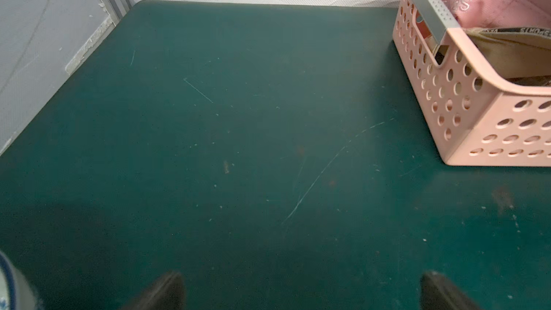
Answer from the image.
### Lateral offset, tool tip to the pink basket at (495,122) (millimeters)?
128 to the right

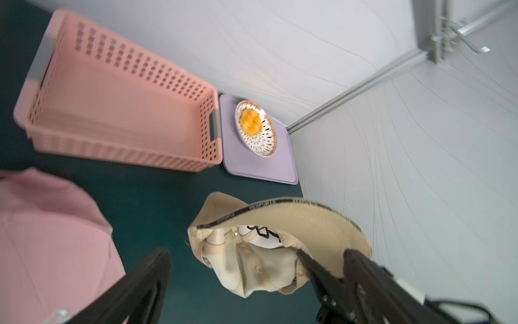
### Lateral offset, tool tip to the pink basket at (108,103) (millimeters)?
294 to the left

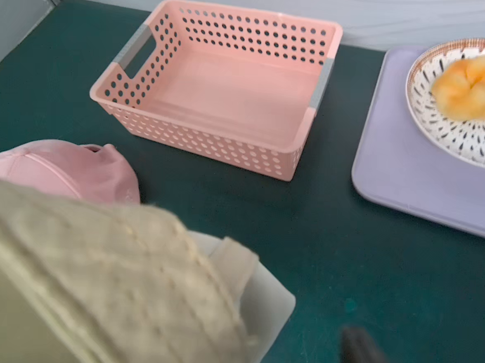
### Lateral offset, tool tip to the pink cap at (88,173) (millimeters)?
204 to the left

